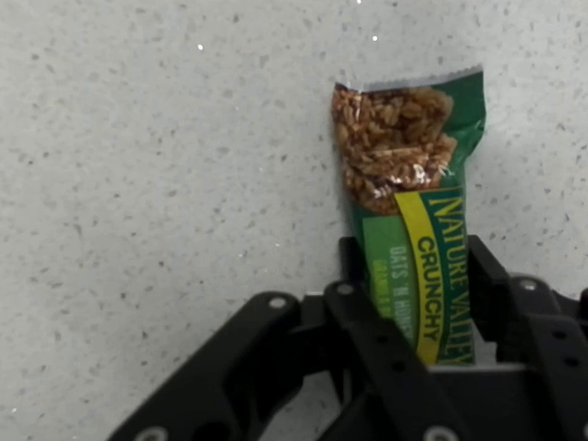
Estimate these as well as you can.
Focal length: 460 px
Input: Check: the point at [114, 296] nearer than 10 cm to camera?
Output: no
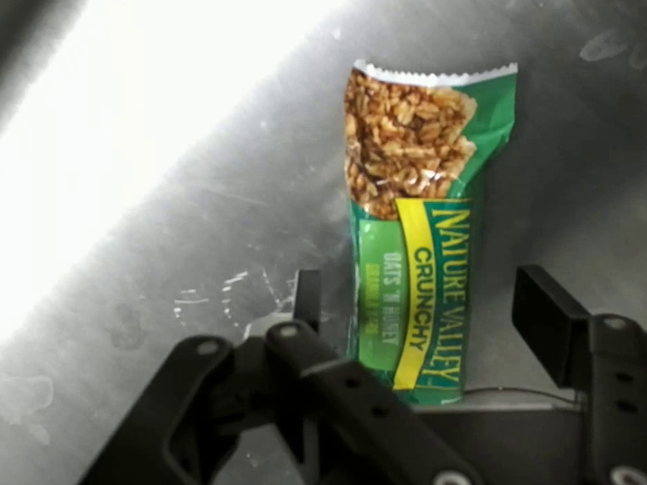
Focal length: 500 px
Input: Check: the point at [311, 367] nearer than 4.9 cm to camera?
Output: no
